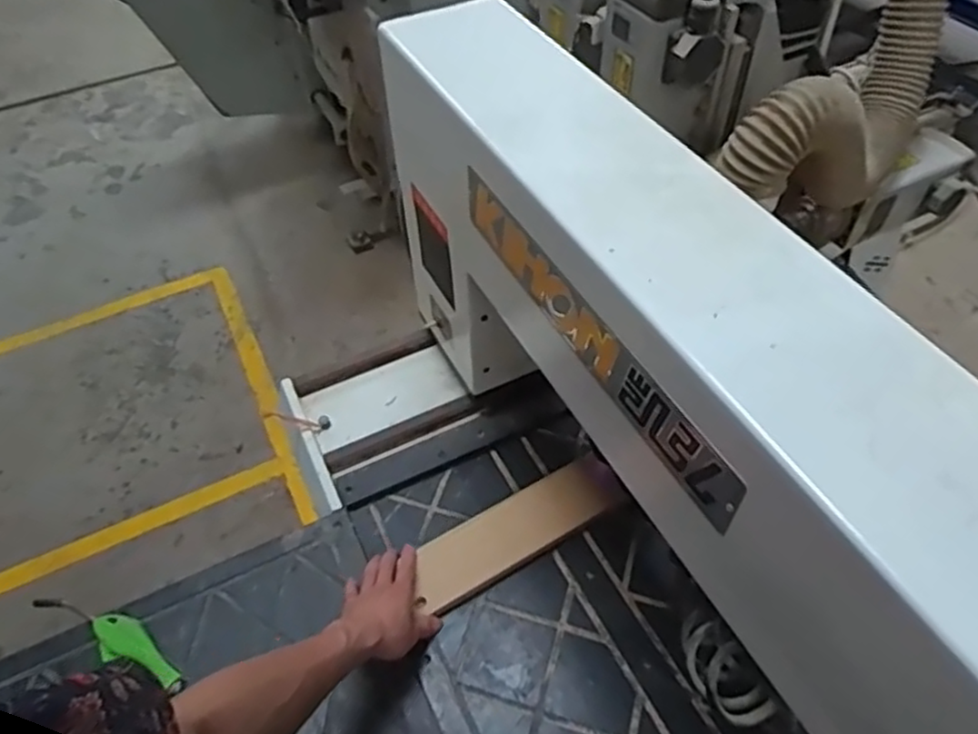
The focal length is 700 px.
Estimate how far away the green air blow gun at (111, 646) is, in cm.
80.3
